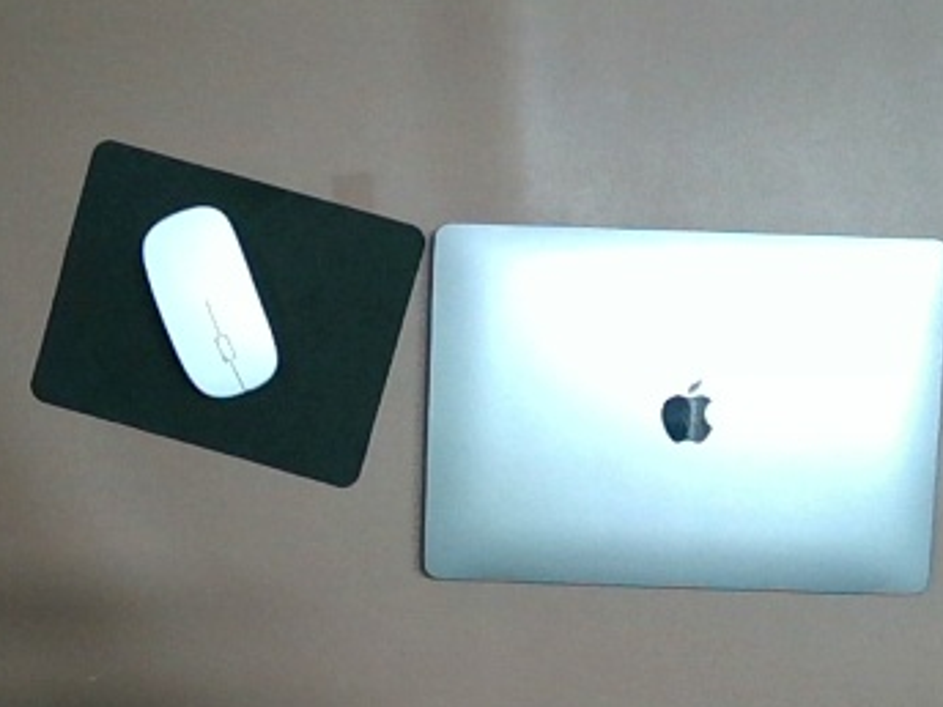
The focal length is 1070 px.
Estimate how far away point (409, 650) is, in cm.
64.9
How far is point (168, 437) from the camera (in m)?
0.644
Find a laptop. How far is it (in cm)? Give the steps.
Pixel: (667, 406)
Opposite edges: (428, 401), (937, 417)
Size in pixels = sqrt((937 - 428)^2 + (417 - 401)^2) = 509 px
True size: about 30.2 cm
Distance = focal length * true size / size in pixels = 1070 * 30.2 / 509 = 63.5 cm
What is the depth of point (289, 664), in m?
0.652
